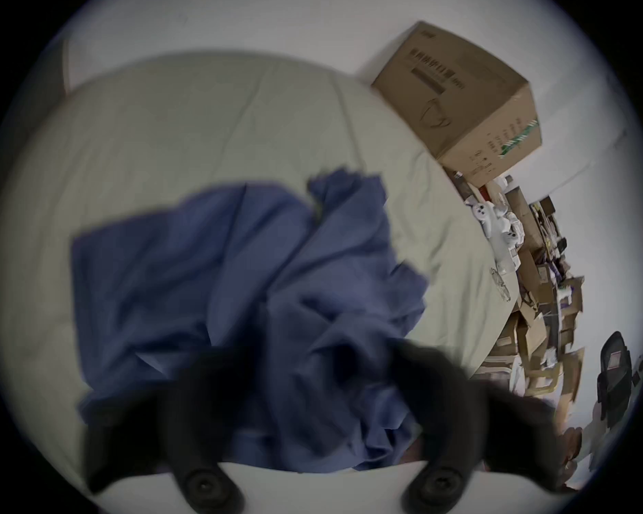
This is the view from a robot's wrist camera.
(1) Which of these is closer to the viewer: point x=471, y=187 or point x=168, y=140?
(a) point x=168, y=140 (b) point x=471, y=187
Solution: a
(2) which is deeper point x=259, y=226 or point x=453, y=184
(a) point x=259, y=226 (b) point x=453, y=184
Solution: b
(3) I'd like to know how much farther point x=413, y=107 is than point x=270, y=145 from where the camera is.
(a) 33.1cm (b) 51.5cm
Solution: a
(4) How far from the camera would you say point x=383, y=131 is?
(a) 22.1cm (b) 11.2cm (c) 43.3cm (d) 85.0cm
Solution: c
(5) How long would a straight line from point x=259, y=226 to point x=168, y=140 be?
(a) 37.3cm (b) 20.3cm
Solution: b
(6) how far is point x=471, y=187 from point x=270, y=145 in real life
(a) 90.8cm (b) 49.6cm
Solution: a
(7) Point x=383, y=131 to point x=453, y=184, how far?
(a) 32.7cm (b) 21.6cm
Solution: a
